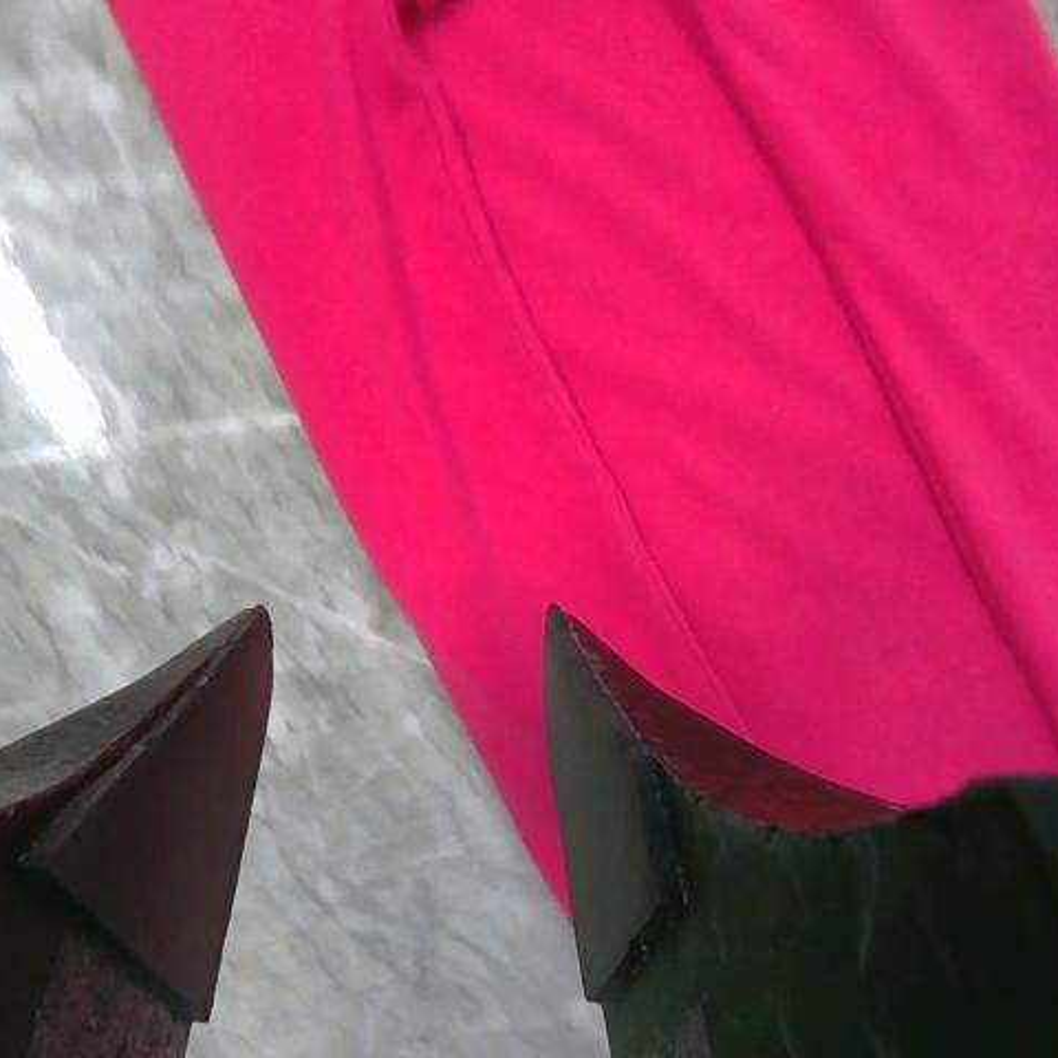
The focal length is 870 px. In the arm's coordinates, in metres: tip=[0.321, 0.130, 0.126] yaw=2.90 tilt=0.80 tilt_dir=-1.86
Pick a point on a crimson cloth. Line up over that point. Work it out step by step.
Crimson cloth: at (688, 320)
Going straight down, the gripper lands at: (403, 557)
Gap right in the picture: about 0.085 m
Gap up in the picture: about 0.070 m
Picture right, in the arm's axes = (cos(yaw), sin(yaw)) = (cos(2.90), sin(2.90)) = (-0.971, 0.239)
Picture up, in the arm's axes = (-sin(yaw), cos(yaw)) = (-0.239, -0.971)
Move = gap right * picture right + gap up * picture up = 0.085 * (-0.971, 0.239) + 0.070 * (-0.239, -0.971) = (-0.099, -0.048) m
Target = tip + move = (0.321, 0.130) + (-0.099, -0.048) = (0.222, 0.082) m
Distance to move = sqrt((-0.099)^2 + (-0.048)^2) = 0.110 m
Already lined up (within 0.02 m)? 0.110 >= 0.02, so no
